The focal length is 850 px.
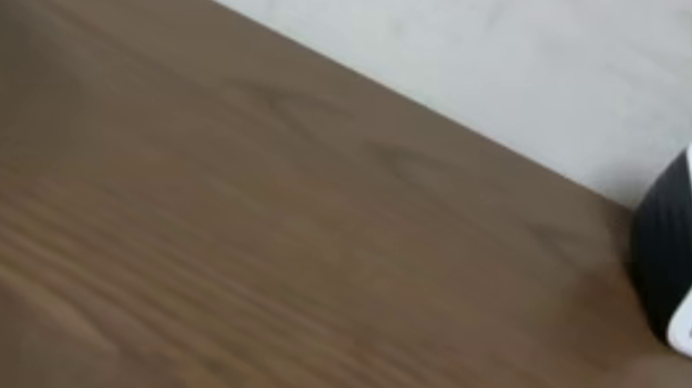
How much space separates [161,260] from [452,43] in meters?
0.309

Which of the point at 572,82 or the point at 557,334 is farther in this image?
the point at 572,82

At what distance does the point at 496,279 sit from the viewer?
0.486 meters

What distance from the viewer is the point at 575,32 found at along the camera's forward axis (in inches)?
23.02

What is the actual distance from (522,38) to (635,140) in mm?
114

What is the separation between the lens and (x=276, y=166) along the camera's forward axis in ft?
1.534

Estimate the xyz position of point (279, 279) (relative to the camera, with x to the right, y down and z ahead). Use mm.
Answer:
(-32, 39, 394)

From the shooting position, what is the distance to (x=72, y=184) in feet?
1.228

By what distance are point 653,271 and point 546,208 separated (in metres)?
0.080

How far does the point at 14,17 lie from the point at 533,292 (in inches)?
12.94

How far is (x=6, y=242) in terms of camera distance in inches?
13.00

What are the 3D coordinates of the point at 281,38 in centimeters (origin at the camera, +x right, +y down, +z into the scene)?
(-4.6, -11.1, 59.8)

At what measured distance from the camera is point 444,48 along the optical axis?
59.9cm

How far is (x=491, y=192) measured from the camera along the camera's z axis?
564 mm

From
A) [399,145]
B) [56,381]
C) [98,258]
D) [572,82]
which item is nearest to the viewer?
[56,381]

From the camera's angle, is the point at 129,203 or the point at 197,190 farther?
the point at 197,190

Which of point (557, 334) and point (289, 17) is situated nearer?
point (557, 334)

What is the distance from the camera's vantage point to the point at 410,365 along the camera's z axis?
1.289 feet

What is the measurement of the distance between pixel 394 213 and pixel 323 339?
0.413 feet

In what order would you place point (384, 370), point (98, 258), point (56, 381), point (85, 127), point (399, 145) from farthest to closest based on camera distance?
1. point (399, 145)
2. point (85, 127)
3. point (384, 370)
4. point (98, 258)
5. point (56, 381)

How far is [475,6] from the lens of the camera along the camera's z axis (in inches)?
22.92

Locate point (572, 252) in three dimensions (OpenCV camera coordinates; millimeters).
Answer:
(141, 36, 552)

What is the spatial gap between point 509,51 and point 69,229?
35.4cm
